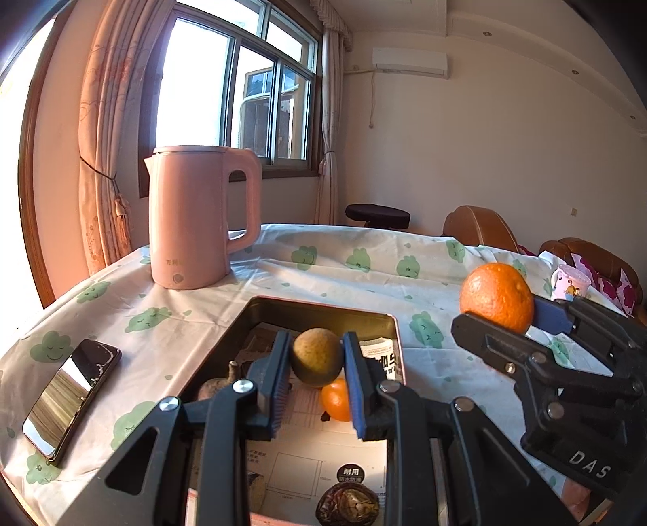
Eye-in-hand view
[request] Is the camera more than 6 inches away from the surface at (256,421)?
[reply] no
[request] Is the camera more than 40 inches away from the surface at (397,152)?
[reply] yes
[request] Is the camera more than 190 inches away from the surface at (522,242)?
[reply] no
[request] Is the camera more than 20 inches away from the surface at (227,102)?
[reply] yes
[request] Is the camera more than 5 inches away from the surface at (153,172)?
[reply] yes
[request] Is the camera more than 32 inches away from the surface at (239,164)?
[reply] no
